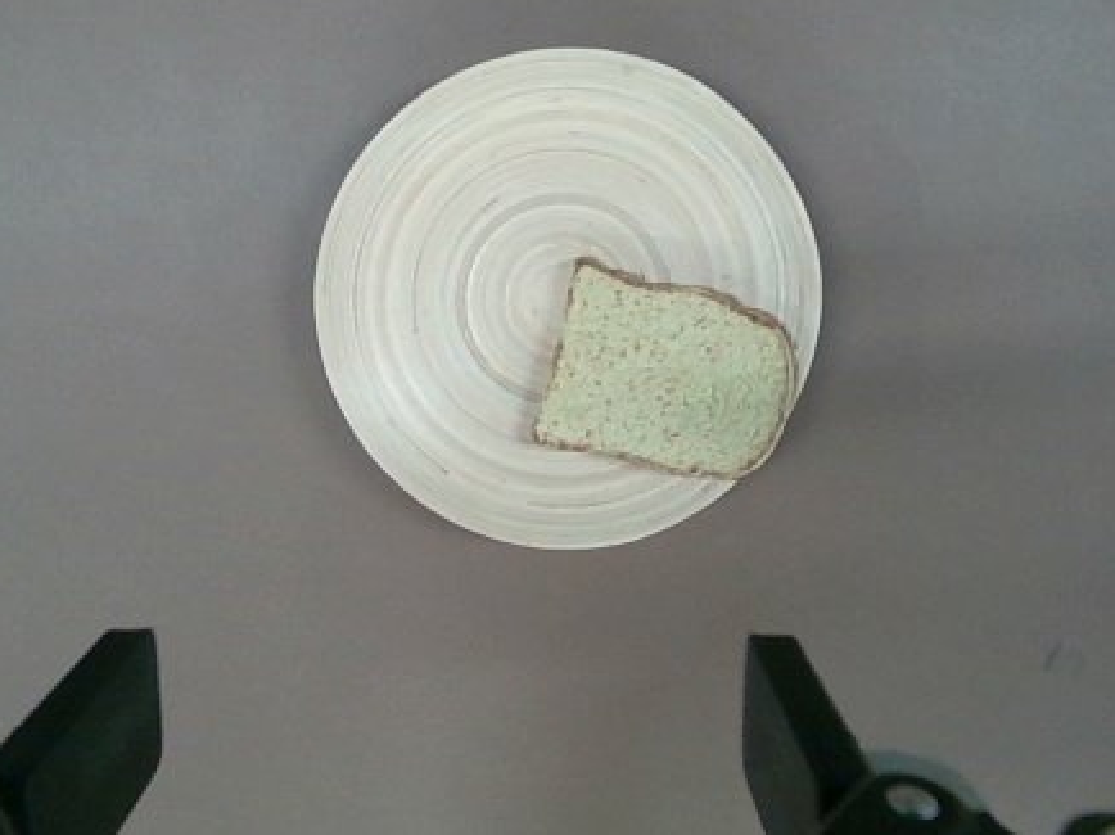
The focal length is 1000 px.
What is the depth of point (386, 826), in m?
0.682
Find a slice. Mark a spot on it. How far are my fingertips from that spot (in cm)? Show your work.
Where the fingertips would meet: pixel (451, 693), depth ≈ 16.4 cm
Slice: pixel (674, 376), depth ≈ 59.9 cm
Ahead = object depth - fingertip depth = 59.9 - 16.4 = 43.5 cm
Right of the fingertips ≈ 10.6 cm
Down from the fingertips ≈ -2.7 cm
Distance = √(ahead² + right² + down²) = √(43.5² + 10.6² + (-2.7)²) = 44.9 cm
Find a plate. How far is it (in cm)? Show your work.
Position in the image: (543, 158)
Edges: (418, 500), (708, 89)
Apparent size = √((708 - 418)² + (500 - 89)²) = 503 px
Real size ≈ 30.6 cm
Distance from the camera = focal length · real size / apparent size = 1000 · 30.6 / 503 = 60.8 cm
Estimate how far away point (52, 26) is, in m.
0.619
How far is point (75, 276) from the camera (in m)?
0.638
